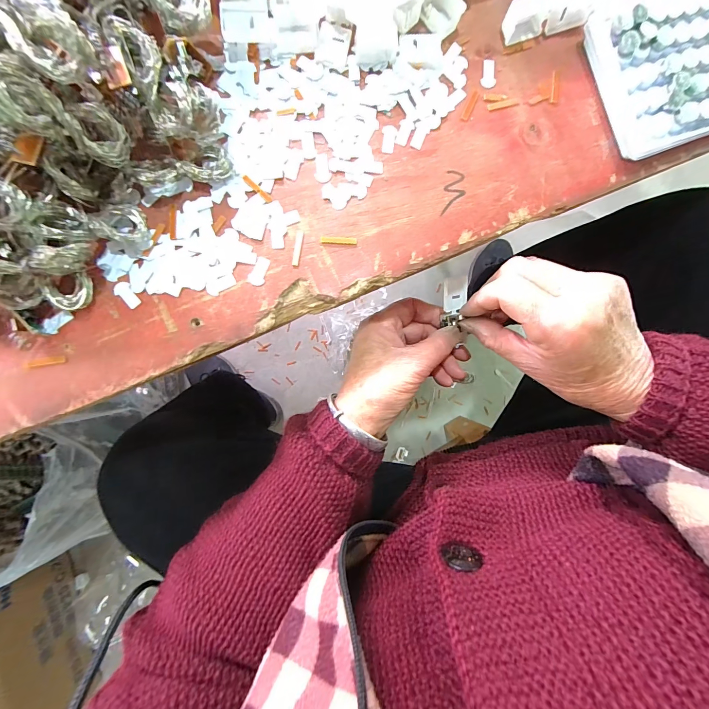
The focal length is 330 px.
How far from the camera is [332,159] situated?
0.203 metres

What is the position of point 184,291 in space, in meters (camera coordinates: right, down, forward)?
(-0.102, -0.038, 0.196)

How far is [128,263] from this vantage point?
194mm

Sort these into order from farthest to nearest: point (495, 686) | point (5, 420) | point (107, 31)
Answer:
point (5, 420), point (107, 31), point (495, 686)

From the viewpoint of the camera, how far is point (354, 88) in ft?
0.675

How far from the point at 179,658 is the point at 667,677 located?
0.784 ft

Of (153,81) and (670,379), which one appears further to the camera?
(670,379)

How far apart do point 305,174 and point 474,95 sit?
12.3 centimetres

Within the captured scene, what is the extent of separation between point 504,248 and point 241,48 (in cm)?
68.2

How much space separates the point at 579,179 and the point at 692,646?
0.241m

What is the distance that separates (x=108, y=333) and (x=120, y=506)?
0.155 m

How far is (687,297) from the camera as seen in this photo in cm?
35.9

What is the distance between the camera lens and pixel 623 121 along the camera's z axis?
0.209m

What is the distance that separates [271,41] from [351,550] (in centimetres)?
32.0

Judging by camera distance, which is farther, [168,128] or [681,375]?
[681,375]

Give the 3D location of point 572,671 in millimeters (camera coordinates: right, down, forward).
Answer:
(78, 113, 117)

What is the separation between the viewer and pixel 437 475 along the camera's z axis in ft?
0.878

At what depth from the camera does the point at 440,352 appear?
235 mm

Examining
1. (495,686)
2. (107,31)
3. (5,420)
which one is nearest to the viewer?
(495,686)

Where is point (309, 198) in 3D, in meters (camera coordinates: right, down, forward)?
(-0.028, -0.097, 0.203)

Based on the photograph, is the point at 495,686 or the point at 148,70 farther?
the point at 148,70

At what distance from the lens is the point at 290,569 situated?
0.209 metres

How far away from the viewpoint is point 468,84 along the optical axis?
0.696 feet
